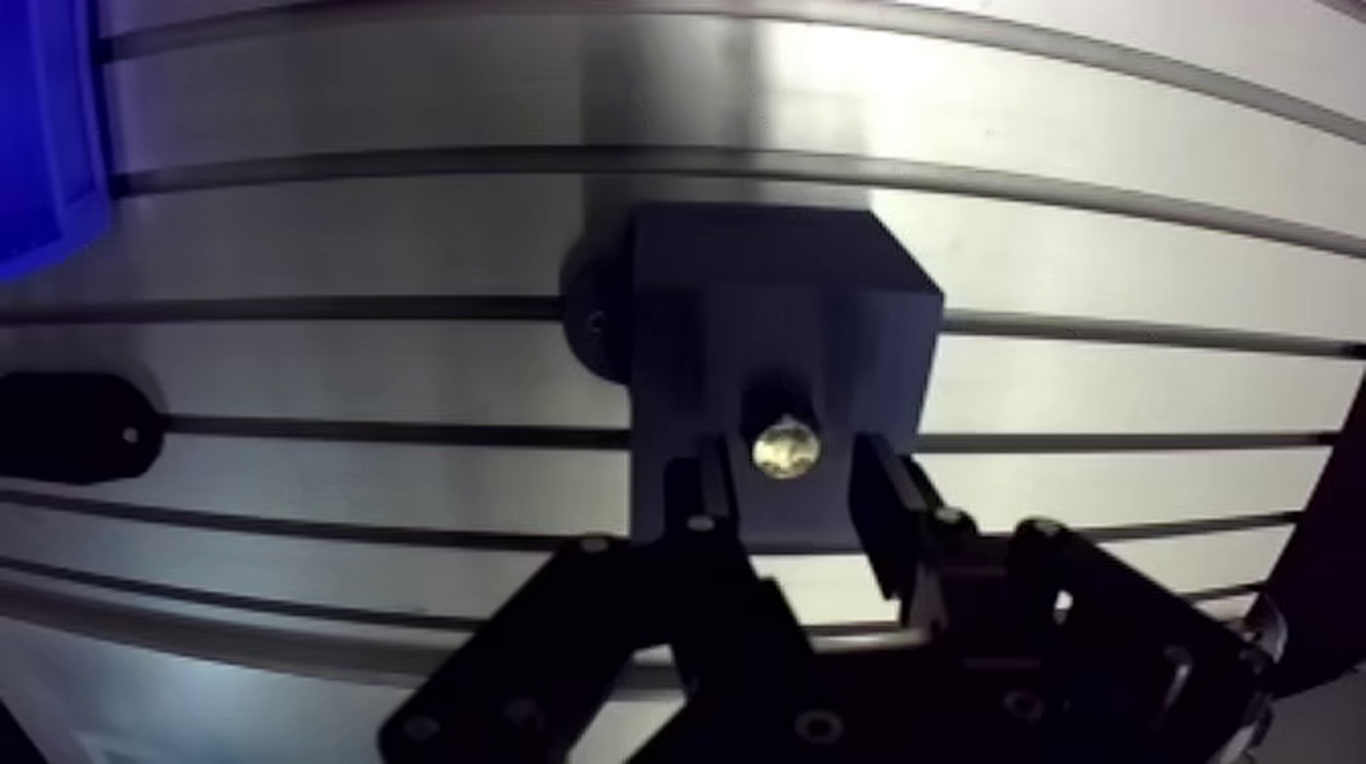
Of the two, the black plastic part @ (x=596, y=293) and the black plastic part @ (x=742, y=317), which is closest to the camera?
the black plastic part @ (x=742, y=317)
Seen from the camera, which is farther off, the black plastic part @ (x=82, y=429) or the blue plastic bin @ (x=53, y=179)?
the black plastic part
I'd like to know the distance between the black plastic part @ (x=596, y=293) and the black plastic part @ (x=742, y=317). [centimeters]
roughly 7.4 cm
